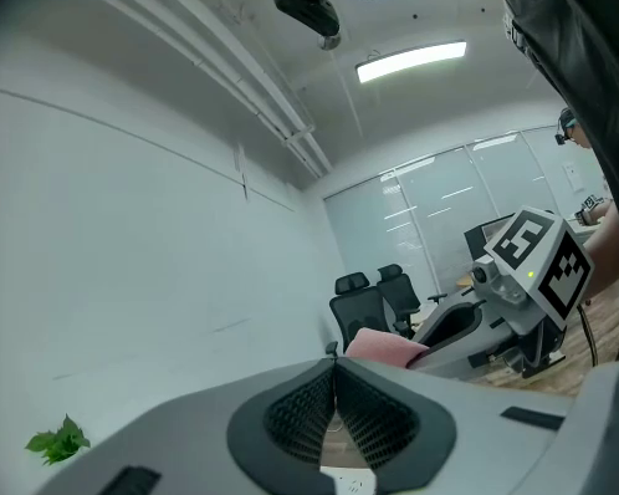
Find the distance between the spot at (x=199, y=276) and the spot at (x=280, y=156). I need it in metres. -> 2.264m
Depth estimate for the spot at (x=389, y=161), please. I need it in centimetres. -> 242.4cm
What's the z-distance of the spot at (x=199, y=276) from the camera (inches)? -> 36.9in
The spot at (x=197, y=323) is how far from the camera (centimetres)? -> 81.1cm
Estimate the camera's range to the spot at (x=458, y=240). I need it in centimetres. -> 198.8cm
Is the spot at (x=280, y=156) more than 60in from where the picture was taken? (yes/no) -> Yes
